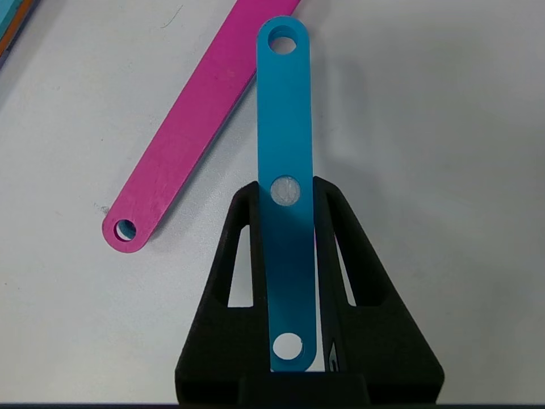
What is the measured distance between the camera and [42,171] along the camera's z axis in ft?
0.520

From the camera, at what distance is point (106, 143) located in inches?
6.16

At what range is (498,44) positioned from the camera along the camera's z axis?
15.0 centimetres

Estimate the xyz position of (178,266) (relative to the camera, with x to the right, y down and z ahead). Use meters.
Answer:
(-0.042, 0.027, 0.162)

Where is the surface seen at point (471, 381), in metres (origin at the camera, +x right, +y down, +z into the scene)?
(0.088, 0.079, 0.166)

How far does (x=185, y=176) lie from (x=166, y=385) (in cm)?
9.9

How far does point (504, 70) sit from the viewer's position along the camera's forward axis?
0.495 ft

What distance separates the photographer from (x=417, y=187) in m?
0.157

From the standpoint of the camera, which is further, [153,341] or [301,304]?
[153,341]

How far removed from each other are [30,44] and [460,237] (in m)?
0.200

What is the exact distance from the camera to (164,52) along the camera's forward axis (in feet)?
0.498

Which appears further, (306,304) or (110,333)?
(110,333)

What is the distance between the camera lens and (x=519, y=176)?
156 millimetres

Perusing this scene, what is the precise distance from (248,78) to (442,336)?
13.7cm

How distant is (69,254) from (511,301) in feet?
0.641

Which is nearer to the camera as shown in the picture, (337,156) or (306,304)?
(306,304)

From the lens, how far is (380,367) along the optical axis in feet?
0.248

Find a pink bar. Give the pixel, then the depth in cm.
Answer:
(185, 131), 14.4 cm
